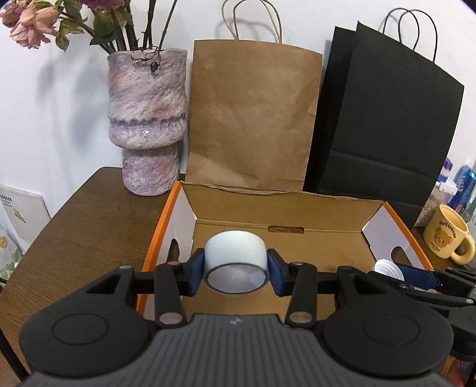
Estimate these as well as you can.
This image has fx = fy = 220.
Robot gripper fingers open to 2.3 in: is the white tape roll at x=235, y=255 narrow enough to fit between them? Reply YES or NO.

YES

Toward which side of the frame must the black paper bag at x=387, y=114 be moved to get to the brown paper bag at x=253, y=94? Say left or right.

left

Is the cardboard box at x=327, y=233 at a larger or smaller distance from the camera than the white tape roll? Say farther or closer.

farther

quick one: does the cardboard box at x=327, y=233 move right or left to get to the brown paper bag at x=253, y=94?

left

